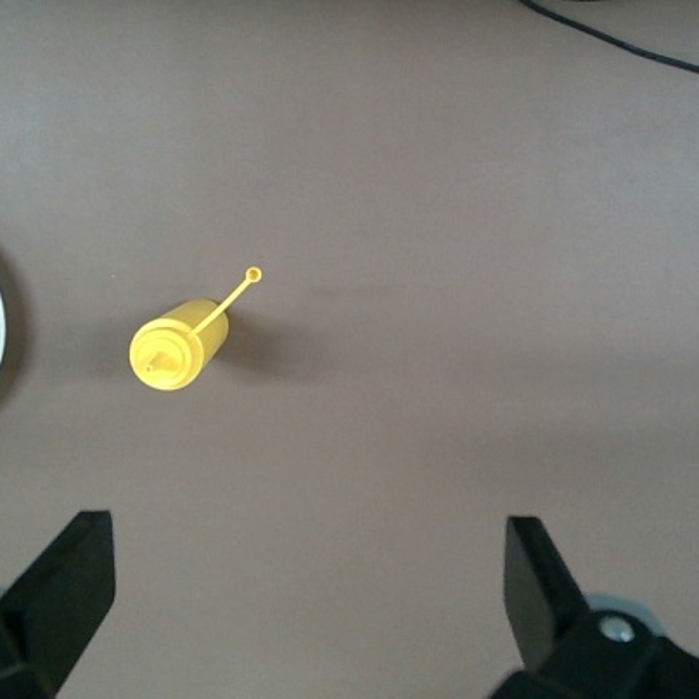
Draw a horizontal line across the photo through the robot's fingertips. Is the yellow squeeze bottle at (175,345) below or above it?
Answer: above
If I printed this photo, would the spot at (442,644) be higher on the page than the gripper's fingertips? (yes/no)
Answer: no
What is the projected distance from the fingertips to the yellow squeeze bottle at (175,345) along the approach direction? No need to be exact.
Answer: around 27 cm
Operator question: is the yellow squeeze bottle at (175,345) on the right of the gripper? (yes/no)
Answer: no
